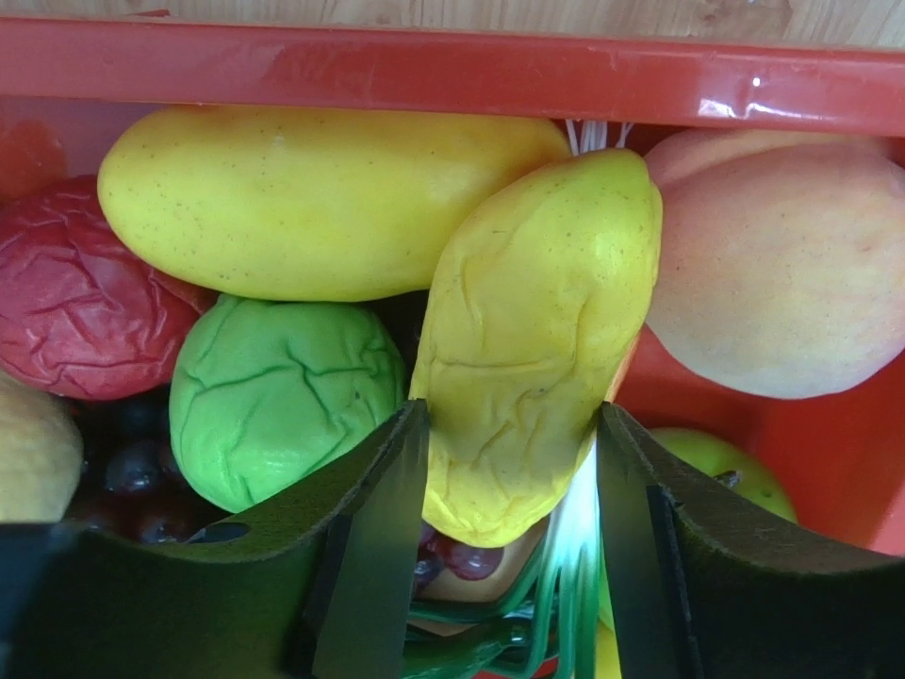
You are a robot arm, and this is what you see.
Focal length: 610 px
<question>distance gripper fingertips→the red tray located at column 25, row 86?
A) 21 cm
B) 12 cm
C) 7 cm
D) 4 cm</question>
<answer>B</answer>
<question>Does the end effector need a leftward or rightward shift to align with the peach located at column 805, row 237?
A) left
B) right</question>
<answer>B</answer>
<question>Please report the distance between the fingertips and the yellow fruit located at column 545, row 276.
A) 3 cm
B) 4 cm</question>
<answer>B</answer>
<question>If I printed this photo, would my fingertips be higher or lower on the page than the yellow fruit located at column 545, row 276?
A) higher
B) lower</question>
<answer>B</answer>
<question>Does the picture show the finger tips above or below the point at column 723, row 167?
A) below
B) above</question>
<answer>A</answer>
